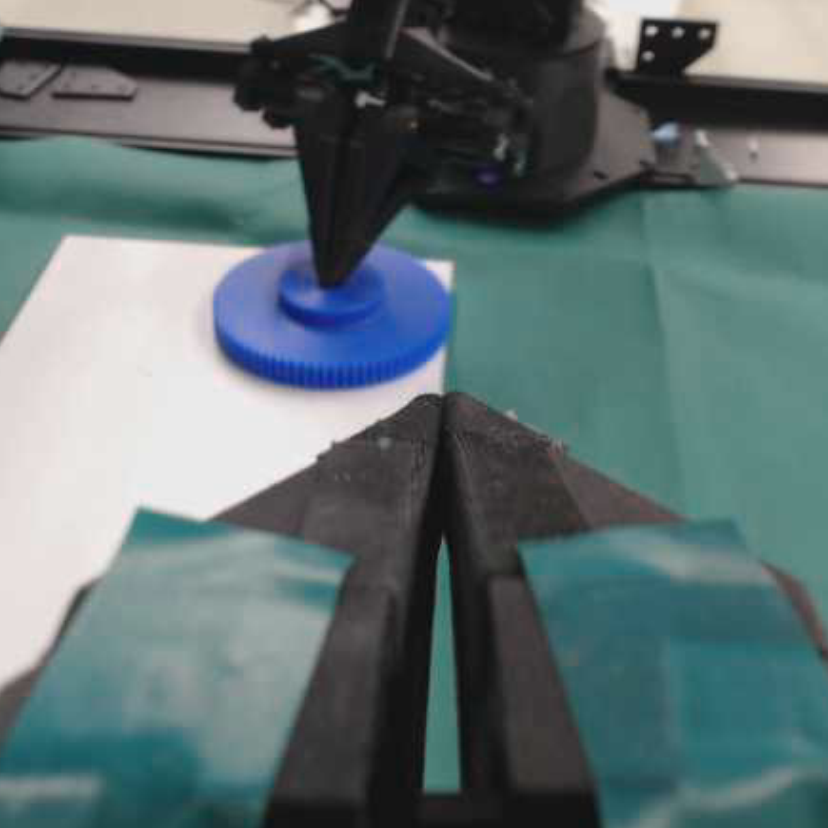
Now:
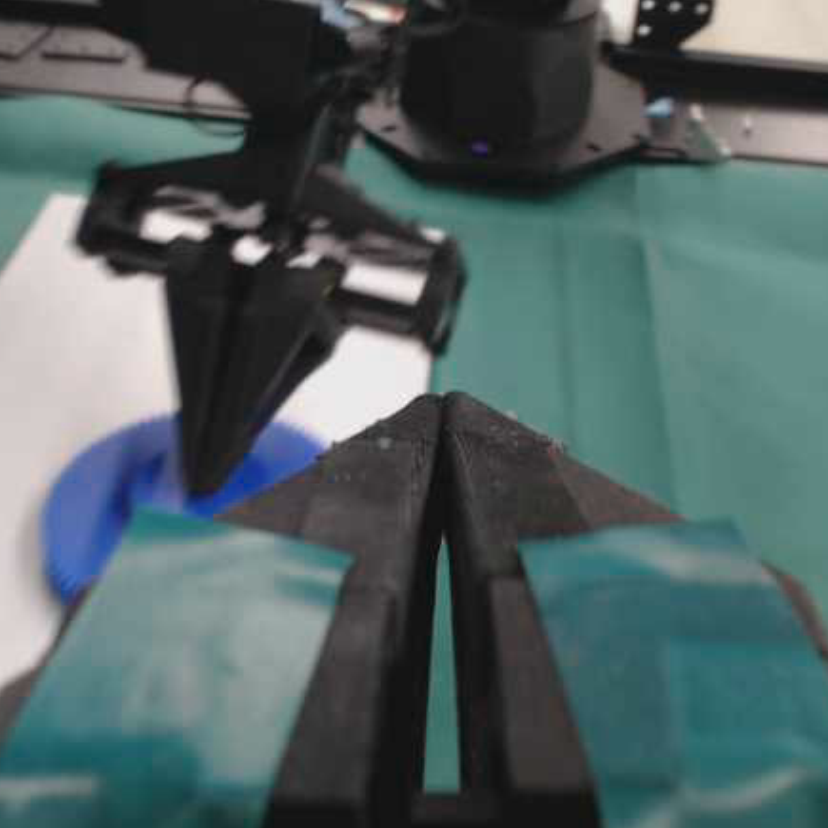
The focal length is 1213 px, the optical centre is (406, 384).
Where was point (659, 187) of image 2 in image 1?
[666, 213]
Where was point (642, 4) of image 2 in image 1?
[645, 31]
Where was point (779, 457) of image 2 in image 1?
[793, 481]
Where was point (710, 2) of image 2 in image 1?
[713, 27]
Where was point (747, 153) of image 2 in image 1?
[753, 177]
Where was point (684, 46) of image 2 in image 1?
[688, 71]
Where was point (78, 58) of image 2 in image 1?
[89, 96]
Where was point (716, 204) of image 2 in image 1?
[724, 229]
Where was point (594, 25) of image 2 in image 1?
[597, 54]
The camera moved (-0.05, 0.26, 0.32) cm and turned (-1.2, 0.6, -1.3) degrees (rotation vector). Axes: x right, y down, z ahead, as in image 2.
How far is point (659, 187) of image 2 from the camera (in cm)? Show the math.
In image 1: (666, 213)
Lens distortion: small
Without the rotation = (666, 213) rotated by (1.2, -0.6, 1.3) degrees = (658, 193)
Shift in y = 193 − 187 = 6 px, too small to triangulate
Estimated depth ≈ 73.1 cm
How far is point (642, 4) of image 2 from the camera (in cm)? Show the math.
In image 1: (645, 31)
Lens distortion: small
Without the rotation = (645, 31) rotated by (1.2, -0.6, 1.3) degrees = (642, 9)
Shift in y = 9 − 4 = 5 px, too small to triangulate
Estimated depth ≈ 88.0 cm
